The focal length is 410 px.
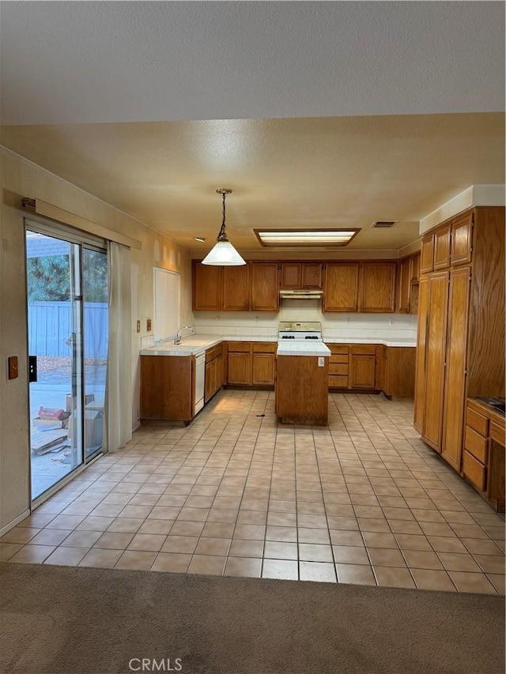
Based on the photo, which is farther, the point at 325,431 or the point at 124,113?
the point at 325,431

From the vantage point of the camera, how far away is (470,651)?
1750mm

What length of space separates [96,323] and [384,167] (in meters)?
2.80

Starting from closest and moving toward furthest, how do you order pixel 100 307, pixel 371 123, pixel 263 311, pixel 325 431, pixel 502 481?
pixel 371 123 < pixel 502 481 < pixel 100 307 < pixel 325 431 < pixel 263 311

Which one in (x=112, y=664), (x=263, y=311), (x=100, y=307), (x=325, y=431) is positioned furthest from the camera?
(x=263, y=311)

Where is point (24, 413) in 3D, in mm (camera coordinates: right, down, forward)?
(-1534, 514, 2768)

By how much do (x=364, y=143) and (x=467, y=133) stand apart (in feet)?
1.81

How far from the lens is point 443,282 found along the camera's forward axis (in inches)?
149

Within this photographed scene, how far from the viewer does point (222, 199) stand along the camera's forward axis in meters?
3.81

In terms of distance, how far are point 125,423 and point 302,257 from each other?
14.1ft

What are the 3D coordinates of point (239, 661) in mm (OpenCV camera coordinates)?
(-53, 1323, 1682)

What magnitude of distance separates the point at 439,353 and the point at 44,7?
373 centimetres

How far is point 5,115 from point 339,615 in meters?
2.78

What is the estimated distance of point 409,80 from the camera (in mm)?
1541

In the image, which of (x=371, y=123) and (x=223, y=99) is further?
(x=371, y=123)

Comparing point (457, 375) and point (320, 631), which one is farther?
point (457, 375)

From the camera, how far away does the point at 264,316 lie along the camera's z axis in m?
7.55

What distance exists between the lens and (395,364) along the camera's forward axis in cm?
645

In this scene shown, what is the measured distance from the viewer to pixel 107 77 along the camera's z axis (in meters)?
1.57

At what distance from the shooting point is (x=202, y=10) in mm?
1208

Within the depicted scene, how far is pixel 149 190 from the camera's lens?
3.52 metres

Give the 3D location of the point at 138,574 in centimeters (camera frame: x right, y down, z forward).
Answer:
(-61, 128, 222)

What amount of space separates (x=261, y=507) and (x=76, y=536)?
1.23 m
